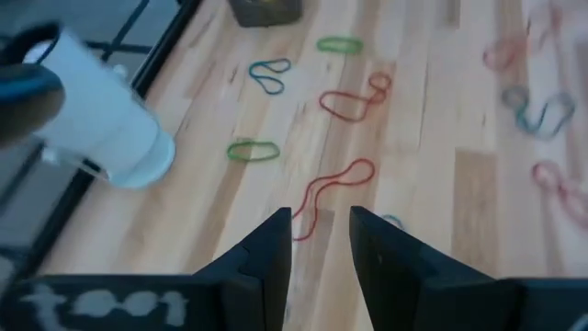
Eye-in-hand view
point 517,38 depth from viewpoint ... 443 millimetres
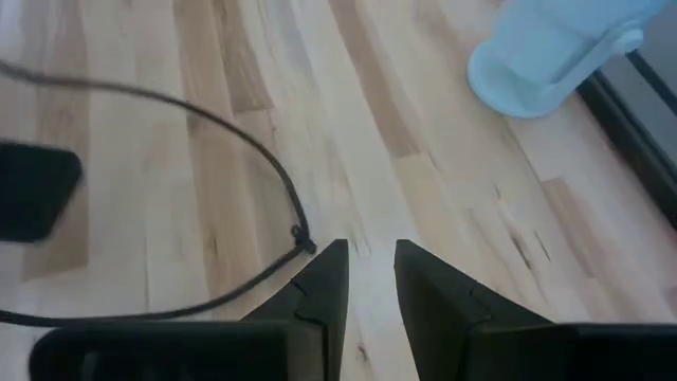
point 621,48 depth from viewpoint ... 251 millimetres
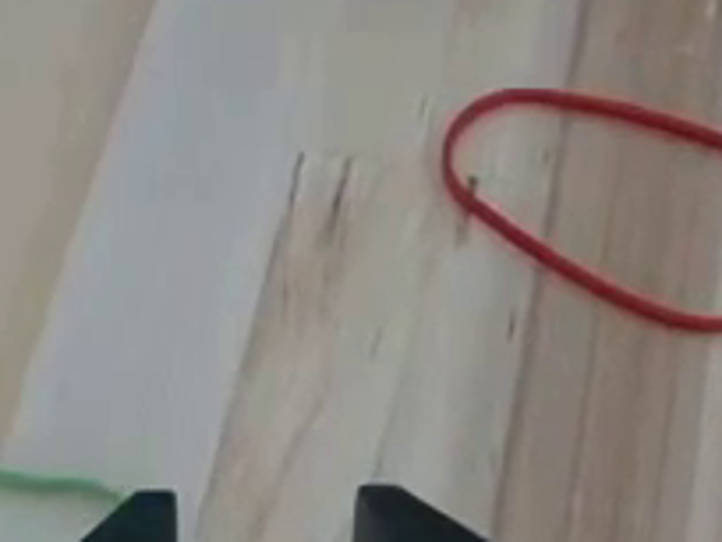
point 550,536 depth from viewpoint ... 216 millimetres
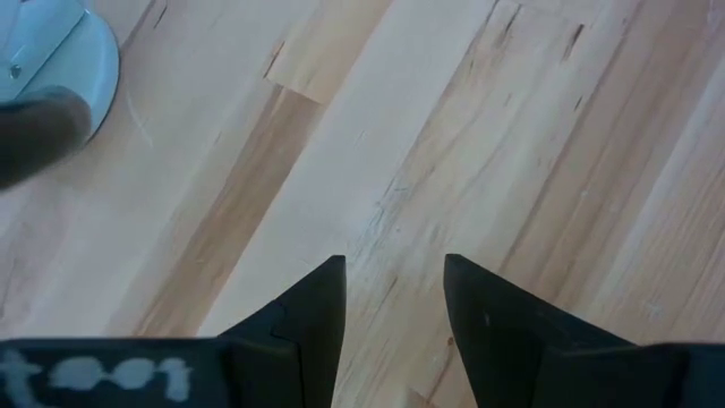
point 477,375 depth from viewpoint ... 84 millimetres
